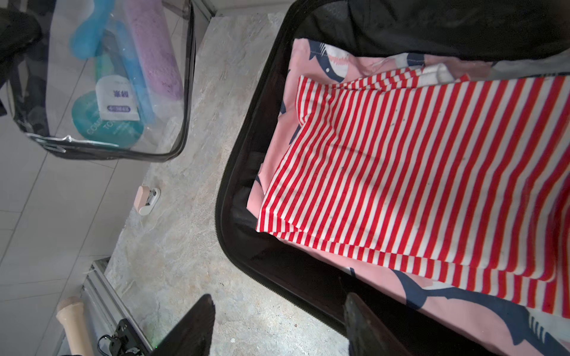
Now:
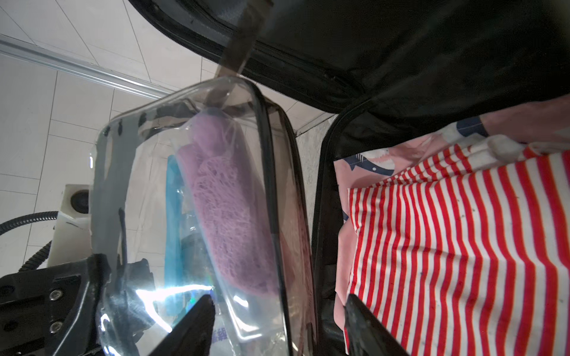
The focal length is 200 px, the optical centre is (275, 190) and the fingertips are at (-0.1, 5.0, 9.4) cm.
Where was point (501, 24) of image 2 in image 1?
out of view
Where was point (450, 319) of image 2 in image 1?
[356, 199]
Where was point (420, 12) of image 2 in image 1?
out of view
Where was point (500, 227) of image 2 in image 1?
[417, 134]
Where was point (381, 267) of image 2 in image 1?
[314, 157]
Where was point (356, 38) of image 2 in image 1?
out of view
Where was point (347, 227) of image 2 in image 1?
[288, 115]
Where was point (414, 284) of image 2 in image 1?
[335, 175]
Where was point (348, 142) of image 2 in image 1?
[312, 27]
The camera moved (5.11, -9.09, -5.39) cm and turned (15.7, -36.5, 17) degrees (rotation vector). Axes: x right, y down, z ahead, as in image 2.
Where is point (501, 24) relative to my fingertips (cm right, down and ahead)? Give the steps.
Match in image 1: out of view, so can't triangulate
Estimated depth ≈ 14.5 cm
Right of the camera ≈ 16.4 cm
Down from the camera ≈ -11.2 cm
From the fingertips = (right, down, depth) - fingertips = (16.4, -11.2, 14.5) - (-0.1, 5.0, 9.4) = (16.5, -16.2, 5.1) cm
Between the fingers? no
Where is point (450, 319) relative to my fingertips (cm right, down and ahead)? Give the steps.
Match in image 1: (356, 199)
Lens distortion: small
Without the rotation = (356, 199) rotated by (-15.7, 36.5, -17) degrees = (623, 211)
Disparity in x = 623 - 450 = 173 px
Pixels from centre = 623 - 275 = 348 px
Depth = (focal length × move right - pixels from centre × move ahead) / disparity = (200 × 5.11 - 348 × (-5.39)) / 173 = (1022 - (-1875.72)) / 173 = 2897.72 / 173 = 16.7 cm
Right of the camera ≈ 14.8 cm
Down from the camera ≈ 10.0 cm
From the fingertips = (right, down, depth) - fingertips = (14.8, 10.0, 16.7) - (-0.1, 5.0, 9.4) = (14.9, 5.0, 7.3) cm
Between the fingers? no
